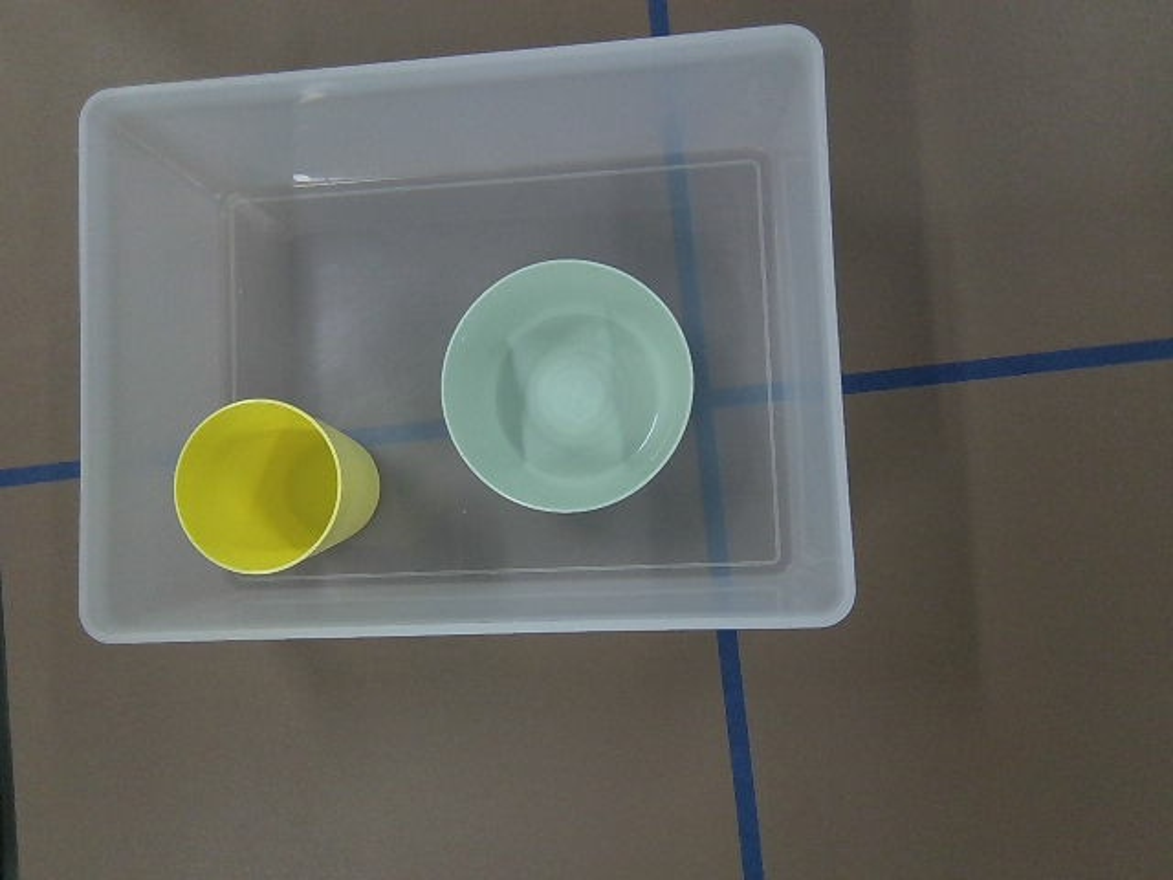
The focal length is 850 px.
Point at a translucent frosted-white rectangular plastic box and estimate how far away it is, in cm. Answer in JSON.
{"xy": [295, 233], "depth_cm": 46.8}
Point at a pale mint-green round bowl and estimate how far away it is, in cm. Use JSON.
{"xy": [569, 365], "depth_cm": 44.6}
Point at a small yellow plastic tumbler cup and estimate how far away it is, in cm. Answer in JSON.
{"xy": [275, 486], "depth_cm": 44.3}
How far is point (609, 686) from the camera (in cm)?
43.6
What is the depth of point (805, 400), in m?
0.382
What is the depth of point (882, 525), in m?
0.428
